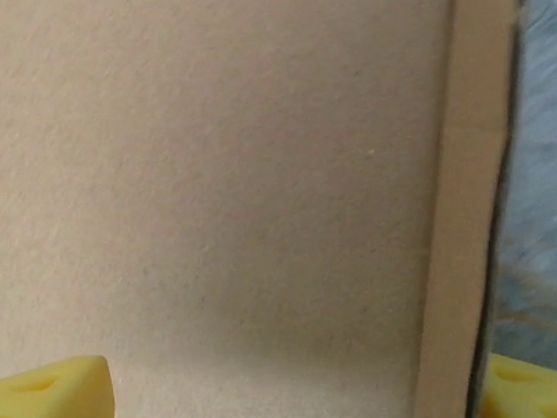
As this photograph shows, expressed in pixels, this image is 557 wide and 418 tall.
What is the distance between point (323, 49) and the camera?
0.109m

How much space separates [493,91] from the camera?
101 millimetres

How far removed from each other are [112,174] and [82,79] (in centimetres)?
2.4

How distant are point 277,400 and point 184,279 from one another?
1.28 inches

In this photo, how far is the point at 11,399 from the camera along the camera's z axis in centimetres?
7.5

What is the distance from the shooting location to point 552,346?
0.101 m

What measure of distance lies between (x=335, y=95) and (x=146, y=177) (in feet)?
0.152

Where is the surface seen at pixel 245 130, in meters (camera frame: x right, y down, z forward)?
(-0.007, -0.017, 0.114)

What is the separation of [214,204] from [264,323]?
0.091 feet

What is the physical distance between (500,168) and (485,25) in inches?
1.09

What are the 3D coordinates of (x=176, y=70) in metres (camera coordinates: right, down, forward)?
(-0.023, -0.031, 0.117)

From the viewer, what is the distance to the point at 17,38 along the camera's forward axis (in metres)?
0.128

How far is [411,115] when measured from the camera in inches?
4.13

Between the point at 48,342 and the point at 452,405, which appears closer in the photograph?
the point at 452,405

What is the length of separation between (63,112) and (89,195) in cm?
2.1

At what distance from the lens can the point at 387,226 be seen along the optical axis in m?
0.107

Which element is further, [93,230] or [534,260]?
[93,230]

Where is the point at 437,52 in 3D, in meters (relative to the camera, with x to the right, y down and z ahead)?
(0.031, -0.031, 0.103)

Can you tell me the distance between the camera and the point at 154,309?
12.2 cm

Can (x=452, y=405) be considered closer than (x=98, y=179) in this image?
Yes

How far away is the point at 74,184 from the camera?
126 millimetres
